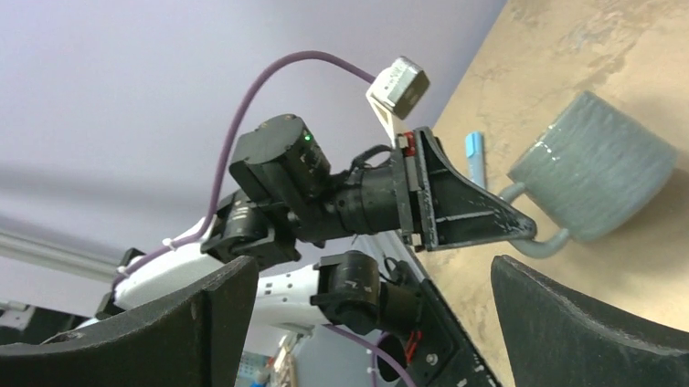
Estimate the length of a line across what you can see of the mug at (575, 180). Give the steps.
Real size ~ 8.1 cm
Opposite edges: (535, 143), (621, 223)
Apparent size = sqrt((621 - 535)**2 + (223 - 143)**2) = 117 px
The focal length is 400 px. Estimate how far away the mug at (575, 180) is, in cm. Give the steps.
Depth = focal length * real size / apparent size = 400 * 8.1 / 117 = 27.7 cm
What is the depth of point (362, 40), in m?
0.646
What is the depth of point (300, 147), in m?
0.299
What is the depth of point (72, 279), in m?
0.746
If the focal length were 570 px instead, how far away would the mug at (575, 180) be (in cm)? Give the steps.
Depth = focal length * real size / apparent size = 570 * 8.1 / 117 = 39.5 cm
